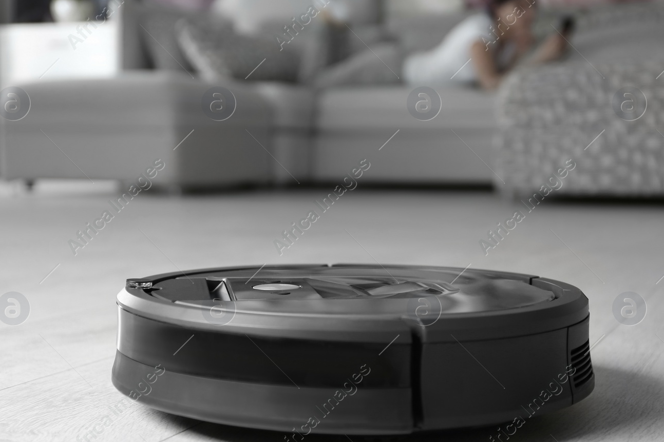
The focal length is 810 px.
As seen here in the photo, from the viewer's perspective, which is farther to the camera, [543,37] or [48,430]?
[543,37]

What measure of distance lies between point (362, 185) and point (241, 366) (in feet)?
11.8

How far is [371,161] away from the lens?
379 cm

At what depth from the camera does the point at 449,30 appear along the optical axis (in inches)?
171

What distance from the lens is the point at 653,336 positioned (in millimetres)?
848

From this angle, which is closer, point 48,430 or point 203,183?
point 48,430

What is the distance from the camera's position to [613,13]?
405 centimetres

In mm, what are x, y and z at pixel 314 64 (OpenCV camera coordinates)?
(-96, -839, 4332)

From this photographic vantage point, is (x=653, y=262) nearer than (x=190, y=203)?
Yes

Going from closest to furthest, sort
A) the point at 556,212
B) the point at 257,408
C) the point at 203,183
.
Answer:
the point at 257,408, the point at 556,212, the point at 203,183

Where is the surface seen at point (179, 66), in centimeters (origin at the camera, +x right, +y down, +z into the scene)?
(-74, -76, 396)

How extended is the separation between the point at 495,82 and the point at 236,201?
1.33m

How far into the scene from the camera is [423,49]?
4.30 metres

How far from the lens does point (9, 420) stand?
54cm

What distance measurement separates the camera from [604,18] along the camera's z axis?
4043 mm

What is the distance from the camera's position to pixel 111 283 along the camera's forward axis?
1.16 meters

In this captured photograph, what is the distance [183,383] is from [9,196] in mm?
3018

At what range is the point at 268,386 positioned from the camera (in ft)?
1.60

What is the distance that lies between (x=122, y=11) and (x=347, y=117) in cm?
118

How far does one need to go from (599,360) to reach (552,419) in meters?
0.20

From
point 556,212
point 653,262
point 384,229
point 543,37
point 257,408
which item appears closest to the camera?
point 257,408

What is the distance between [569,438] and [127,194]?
2.96 m

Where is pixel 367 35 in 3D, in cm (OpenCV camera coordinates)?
(19, -102, 444)
